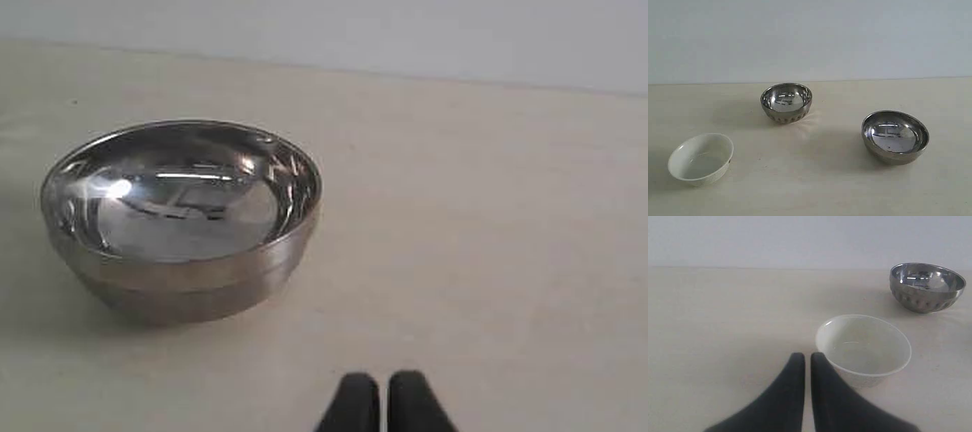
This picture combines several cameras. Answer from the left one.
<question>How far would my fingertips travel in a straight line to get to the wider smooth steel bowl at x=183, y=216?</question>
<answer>33.4cm</answer>
